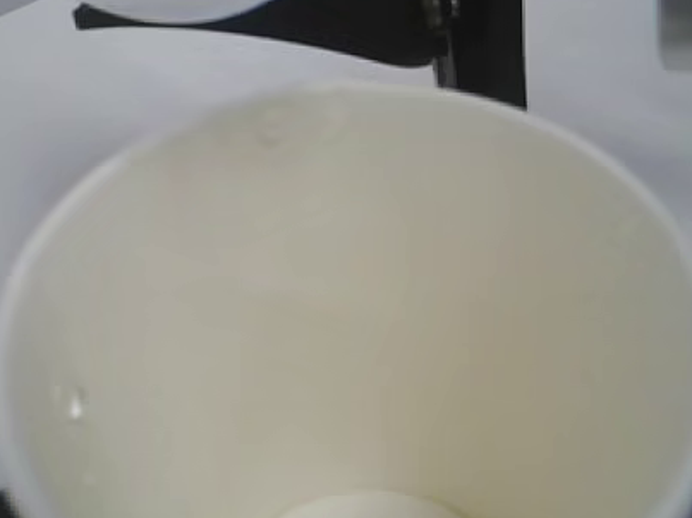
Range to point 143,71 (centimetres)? 35 cm
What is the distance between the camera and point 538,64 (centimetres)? 36 cm
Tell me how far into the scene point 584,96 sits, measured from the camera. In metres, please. 0.34 m
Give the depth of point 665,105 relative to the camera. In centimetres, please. 33 cm
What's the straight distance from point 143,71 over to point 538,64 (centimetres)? 17 cm
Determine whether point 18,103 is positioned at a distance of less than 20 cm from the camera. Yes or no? no
